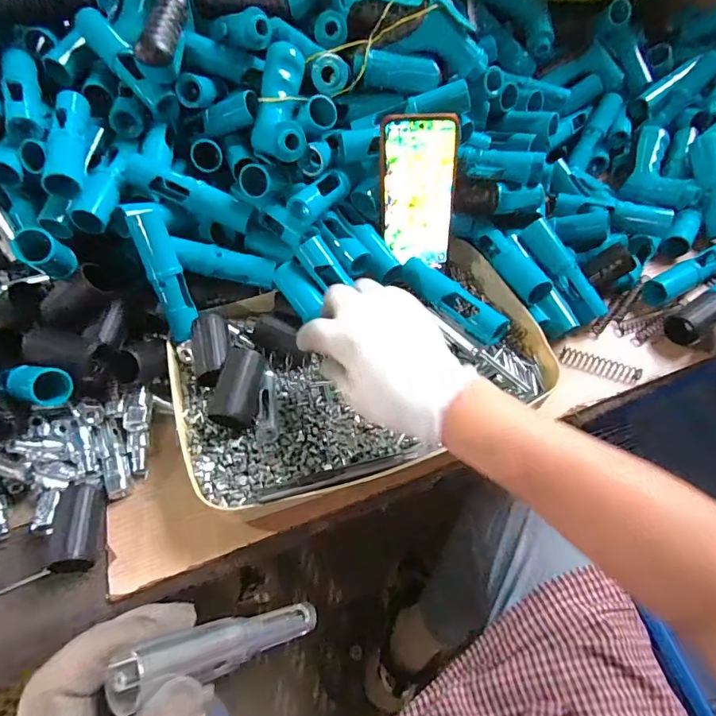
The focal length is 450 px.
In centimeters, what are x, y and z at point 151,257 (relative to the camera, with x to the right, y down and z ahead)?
(-18.6, -9.1, 40.4)

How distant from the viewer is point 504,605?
46.8cm

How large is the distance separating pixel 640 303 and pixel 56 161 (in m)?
0.590

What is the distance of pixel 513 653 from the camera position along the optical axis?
17.10 inches

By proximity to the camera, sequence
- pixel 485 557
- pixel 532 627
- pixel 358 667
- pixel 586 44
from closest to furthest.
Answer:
pixel 532 627
pixel 485 557
pixel 586 44
pixel 358 667

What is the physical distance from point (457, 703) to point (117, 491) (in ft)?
1.208

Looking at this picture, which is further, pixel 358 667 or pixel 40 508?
pixel 358 667

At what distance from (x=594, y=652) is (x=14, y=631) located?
1.596 feet

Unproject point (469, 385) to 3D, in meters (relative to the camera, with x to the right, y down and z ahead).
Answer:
(0.075, 0.018, 0.299)

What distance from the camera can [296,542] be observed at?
0.883 meters

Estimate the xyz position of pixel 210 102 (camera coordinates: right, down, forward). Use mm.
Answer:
(-154, -267, 468)

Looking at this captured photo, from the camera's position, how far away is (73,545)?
34.7 cm

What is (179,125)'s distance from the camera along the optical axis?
0.473m

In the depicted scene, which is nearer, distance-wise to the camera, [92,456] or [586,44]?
[92,456]

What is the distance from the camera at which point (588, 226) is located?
1.592 feet

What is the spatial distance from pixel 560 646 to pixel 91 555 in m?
0.424

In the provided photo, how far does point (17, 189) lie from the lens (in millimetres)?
438

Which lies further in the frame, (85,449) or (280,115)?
(280,115)

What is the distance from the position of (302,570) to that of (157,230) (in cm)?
70.6

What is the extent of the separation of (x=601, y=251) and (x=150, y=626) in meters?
0.523

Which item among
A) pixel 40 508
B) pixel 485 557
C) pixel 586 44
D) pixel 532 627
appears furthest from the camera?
pixel 586 44

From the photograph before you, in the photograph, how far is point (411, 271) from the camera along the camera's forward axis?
448mm

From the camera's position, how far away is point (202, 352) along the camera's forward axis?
1.304 ft
